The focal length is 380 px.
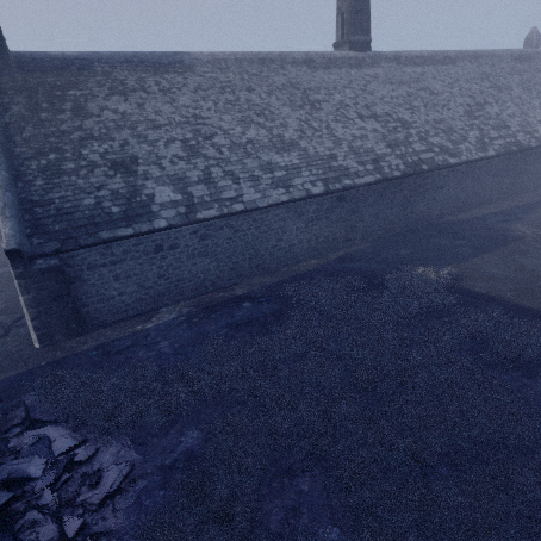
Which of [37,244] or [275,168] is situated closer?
[37,244]

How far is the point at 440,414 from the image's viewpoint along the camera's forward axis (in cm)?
739

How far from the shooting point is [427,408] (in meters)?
7.63

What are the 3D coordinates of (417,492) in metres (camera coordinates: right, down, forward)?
(2.26, 3.44, 5.93)

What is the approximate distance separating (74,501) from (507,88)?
32.9 meters

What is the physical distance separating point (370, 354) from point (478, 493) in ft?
12.4

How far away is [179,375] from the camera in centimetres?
929

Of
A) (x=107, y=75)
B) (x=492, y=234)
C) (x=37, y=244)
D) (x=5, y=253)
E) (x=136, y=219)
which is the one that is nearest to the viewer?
(x=5, y=253)

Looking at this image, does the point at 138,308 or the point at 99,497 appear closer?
the point at 99,497

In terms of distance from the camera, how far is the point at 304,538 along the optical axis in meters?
5.73

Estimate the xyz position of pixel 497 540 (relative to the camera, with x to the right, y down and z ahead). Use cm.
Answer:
(301, 359, 513)

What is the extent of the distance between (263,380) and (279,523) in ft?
10.7

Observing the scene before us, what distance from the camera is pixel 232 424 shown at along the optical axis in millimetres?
7244

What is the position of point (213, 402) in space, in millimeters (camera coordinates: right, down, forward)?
(-1293, 2966, 8463)

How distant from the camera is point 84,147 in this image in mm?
13338

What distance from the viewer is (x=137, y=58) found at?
54.7 ft

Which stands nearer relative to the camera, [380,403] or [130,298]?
[380,403]

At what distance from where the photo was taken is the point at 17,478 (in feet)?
21.6

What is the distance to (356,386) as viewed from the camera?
888 centimetres

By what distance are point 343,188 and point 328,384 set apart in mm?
10207

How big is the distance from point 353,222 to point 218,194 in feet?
22.2

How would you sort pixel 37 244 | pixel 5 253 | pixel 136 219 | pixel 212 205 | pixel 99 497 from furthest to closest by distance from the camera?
pixel 212 205, pixel 136 219, pixel 37 244, pixel 5 253, pixel 99 497

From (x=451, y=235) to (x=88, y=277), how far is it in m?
16.0
